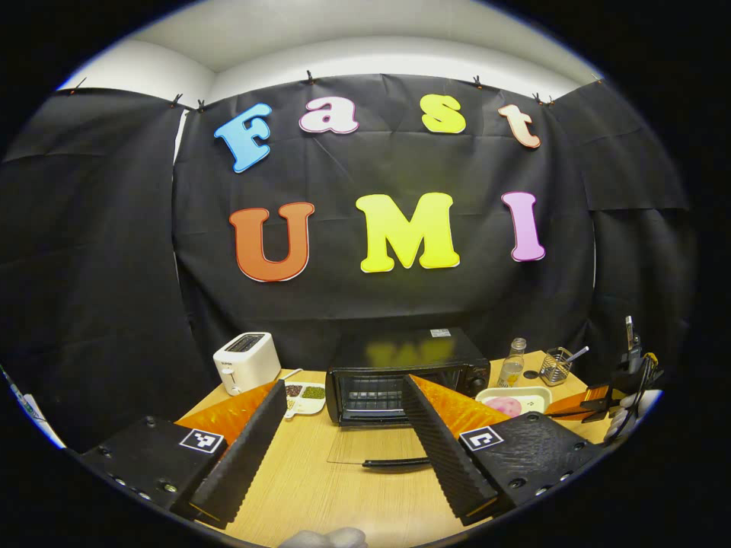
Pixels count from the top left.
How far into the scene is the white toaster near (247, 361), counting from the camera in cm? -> 50.5cm.
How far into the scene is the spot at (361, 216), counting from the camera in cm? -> 76.4cm.
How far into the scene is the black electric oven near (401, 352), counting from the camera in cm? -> 47.7cm.
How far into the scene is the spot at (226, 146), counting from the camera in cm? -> 70.6cm.
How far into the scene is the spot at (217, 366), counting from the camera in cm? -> 48.7cm.
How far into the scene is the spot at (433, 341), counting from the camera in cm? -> 51.8cm.
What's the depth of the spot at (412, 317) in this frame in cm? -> 75.1cm.
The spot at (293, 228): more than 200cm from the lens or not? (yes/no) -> No.
